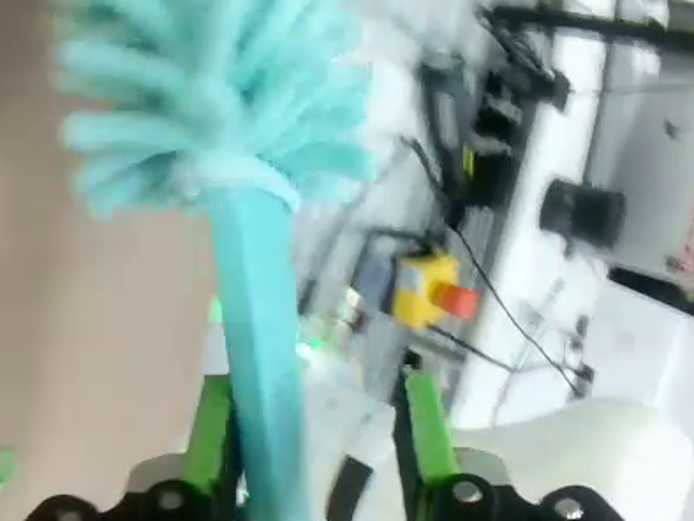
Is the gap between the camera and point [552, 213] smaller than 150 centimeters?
Yes

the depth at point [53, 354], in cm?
26.8

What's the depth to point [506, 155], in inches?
32.2

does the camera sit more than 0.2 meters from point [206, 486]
No

